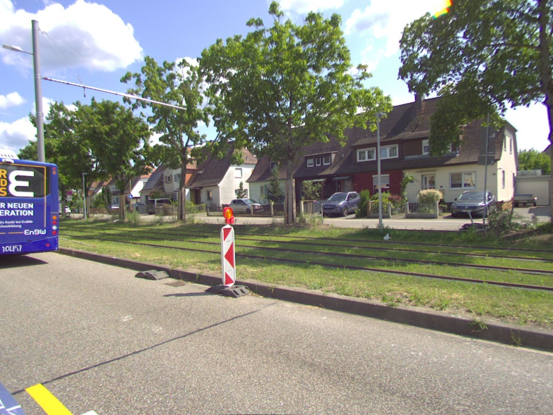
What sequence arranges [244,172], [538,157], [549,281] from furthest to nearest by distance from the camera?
[538,157] → [244,172] → [549,281]

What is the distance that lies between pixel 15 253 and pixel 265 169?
31.4 metres

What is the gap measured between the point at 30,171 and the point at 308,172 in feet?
90.4

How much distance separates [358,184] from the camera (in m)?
30.3

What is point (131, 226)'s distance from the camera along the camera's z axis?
26.3 m

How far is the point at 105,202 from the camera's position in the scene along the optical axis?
65.2 m

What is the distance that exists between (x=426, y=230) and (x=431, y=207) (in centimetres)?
729

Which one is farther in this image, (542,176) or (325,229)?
(542,176)

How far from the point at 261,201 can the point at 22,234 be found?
98.2 feet

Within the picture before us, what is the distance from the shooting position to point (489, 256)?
8.79 m

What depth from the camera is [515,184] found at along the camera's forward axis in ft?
99.2

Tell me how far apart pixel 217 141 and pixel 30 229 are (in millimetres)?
17358

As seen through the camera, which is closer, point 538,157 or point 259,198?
point 259,198

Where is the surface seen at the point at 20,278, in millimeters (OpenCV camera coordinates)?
(-5871, 1595, 7645)

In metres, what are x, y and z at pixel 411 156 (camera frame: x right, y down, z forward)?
(10.75, -3.94, 28.15)

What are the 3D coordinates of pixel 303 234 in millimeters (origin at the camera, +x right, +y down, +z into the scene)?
(1178, 1159, 15319)

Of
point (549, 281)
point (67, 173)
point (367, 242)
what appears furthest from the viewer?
point (367, 242)

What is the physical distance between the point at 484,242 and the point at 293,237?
6.81m

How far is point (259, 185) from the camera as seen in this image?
1500 inches

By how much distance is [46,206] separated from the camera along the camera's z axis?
889cm

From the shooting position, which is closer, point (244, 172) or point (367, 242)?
point (367, 242)

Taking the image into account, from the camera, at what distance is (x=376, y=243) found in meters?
12.0

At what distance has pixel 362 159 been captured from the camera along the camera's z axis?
3109 cm
